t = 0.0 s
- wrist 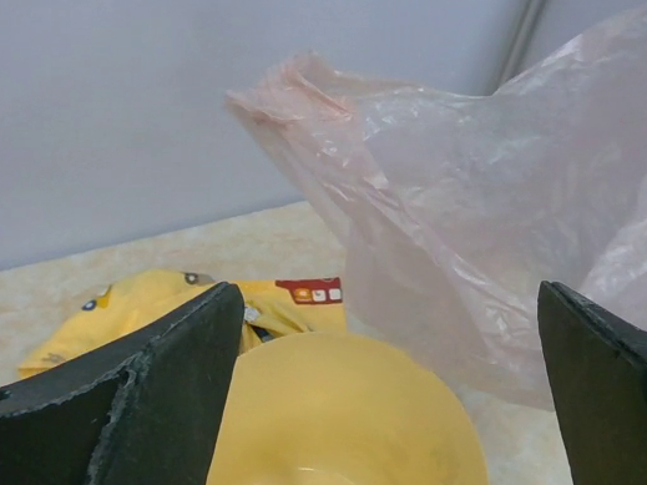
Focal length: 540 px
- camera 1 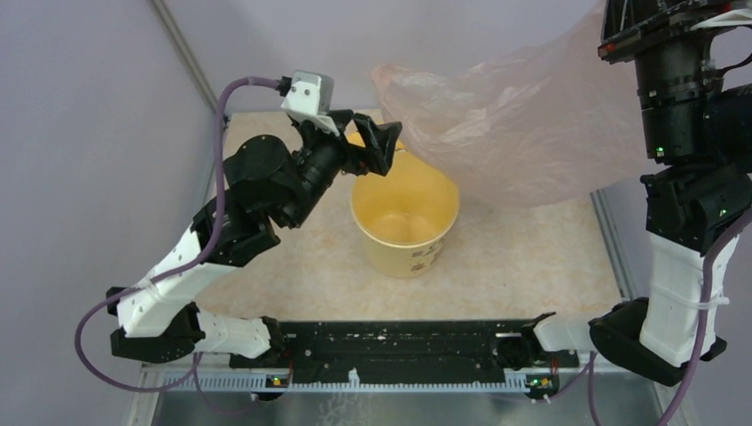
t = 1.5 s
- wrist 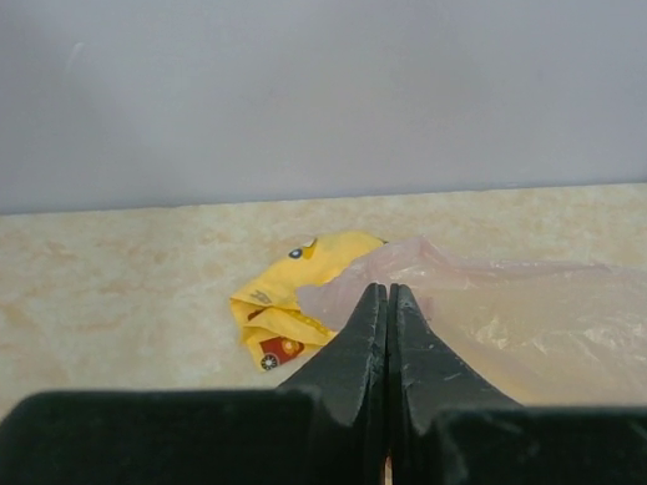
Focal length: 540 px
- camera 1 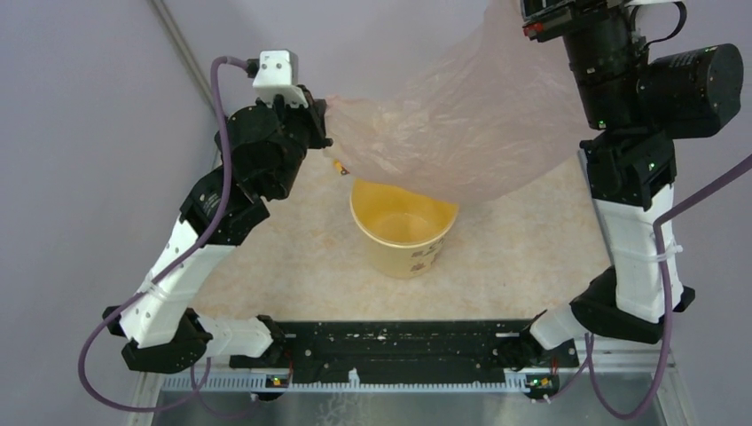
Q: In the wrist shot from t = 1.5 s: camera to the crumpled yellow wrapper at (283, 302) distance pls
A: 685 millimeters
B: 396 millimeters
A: A: 685 millimeters
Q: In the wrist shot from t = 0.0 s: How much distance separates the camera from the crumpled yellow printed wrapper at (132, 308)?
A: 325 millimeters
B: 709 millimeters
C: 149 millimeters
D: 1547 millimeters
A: B: 709 millimeters
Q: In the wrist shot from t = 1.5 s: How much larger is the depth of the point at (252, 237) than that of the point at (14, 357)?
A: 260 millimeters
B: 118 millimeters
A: B: 118 millimeters
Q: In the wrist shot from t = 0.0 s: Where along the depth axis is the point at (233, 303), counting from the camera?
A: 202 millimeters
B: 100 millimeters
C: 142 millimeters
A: C: 142 millimeters
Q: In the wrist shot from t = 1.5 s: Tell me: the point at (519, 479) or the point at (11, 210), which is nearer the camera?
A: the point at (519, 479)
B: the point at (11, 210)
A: A: the point at (519, 479)
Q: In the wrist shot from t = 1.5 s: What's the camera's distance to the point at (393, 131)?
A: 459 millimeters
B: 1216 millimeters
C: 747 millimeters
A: C: 747 millimeters
